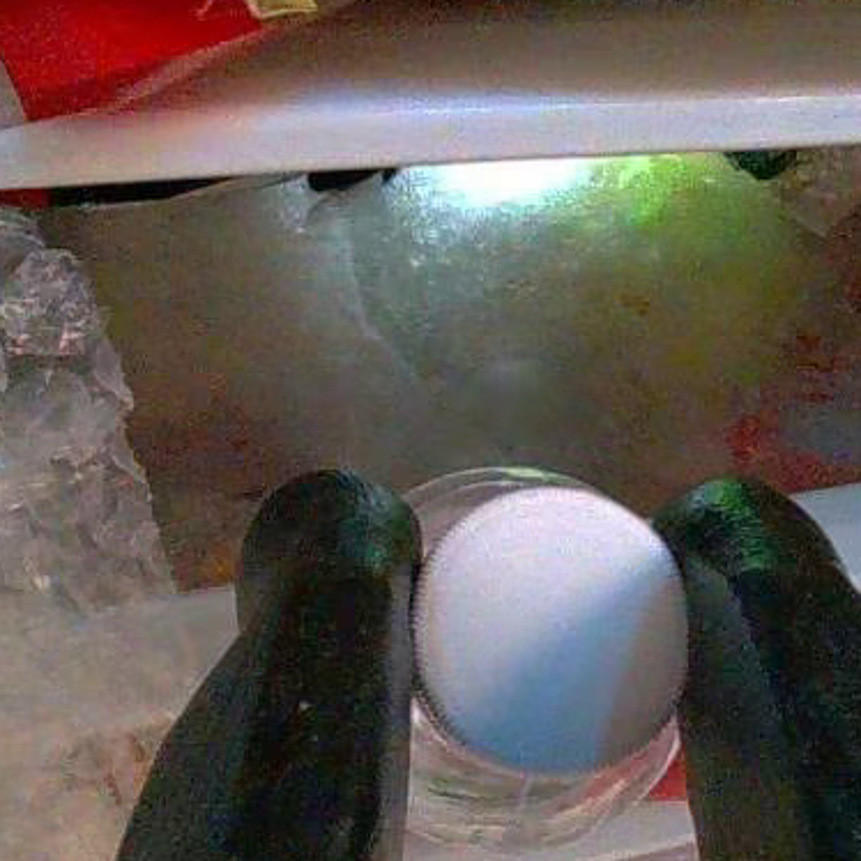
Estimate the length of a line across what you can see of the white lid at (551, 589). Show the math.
Real size ≈ 2.6 cm
Opposite edges: (551, 489), (551, 772)
Size in the image = 772 - 489 = 283 px
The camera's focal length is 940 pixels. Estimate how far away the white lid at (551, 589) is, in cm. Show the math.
Depth = focal length · real size / size in the image = 940 · 2.6 / 283 = 8.6 cm
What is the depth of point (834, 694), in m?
0.064
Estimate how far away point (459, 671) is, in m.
0.084
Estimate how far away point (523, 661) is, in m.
0.085
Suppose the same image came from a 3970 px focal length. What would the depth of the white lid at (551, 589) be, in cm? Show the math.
Depth = focal length · real size / size in the image = 3970 · 2.6 / 283 = 36.5 cm
